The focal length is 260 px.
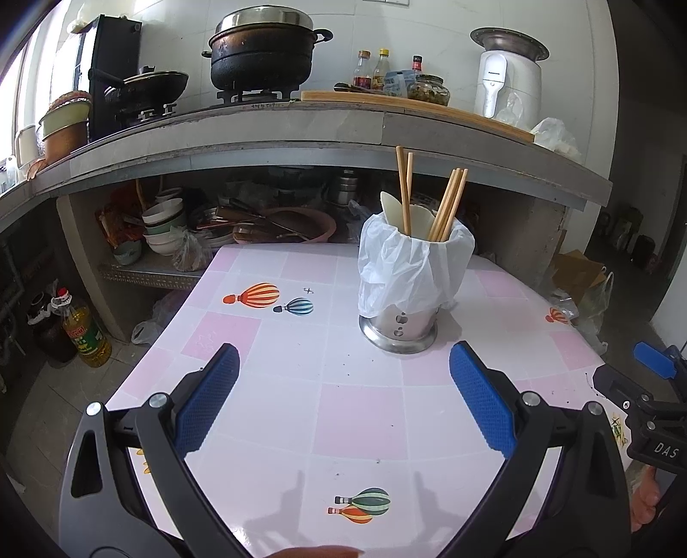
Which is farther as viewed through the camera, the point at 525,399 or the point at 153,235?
the point at 153,235

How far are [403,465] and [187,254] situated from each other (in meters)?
0.709

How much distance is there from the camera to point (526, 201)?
1.641 ft

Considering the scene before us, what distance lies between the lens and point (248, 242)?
56.7cm

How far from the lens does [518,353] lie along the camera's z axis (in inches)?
13.36

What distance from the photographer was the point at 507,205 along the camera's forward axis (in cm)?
58.4

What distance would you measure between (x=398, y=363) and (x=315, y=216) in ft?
1.819

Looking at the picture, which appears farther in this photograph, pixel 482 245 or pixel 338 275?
pixel 482 245

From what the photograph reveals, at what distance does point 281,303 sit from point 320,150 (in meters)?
0.271

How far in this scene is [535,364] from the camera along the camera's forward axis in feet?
1.042

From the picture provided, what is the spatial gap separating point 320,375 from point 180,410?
25.7cm

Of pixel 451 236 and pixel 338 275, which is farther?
pixel 338 275

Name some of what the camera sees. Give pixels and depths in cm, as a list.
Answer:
- white plastic bag (411, 266): 26.7 cm
- desk (361, 411): 26.7 cm

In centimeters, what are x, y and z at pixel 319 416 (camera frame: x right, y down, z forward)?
(-2.8, 15.8, 25.9)

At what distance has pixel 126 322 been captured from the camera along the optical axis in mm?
801

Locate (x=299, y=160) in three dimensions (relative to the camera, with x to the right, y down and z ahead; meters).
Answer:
(-0.083, -0.205, 0.447)

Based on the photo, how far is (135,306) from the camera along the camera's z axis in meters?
0.857

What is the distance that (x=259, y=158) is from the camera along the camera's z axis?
0.441 m
